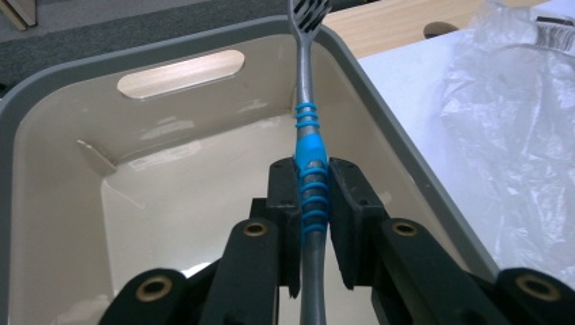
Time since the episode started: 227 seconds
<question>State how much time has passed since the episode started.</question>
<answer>227 seconds</answer>
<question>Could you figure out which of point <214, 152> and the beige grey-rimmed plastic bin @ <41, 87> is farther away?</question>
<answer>point <214, 152></answer>
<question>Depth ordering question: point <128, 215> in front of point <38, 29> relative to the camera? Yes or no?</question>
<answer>yes</answer>
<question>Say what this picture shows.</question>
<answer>A black gripper holds a grey fork with blue wrapping on its handle above an empty beige bin with a grey rim.</answer>
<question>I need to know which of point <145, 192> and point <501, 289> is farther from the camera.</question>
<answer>point <145, 192></answer>
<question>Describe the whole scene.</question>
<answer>Two black gripper jaws hold a grey fork, its handle partly wrapped in blue, with the tines pointing away from the camera. Beneath it is an empty beige plastic bin with a grey rim and a slot in its far side. To the right, crumpled clear plastic lies on a white surface, with some wood-coloured surface behind it.</answer>
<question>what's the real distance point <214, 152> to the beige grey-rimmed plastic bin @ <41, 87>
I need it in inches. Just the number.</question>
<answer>4.5</answer>
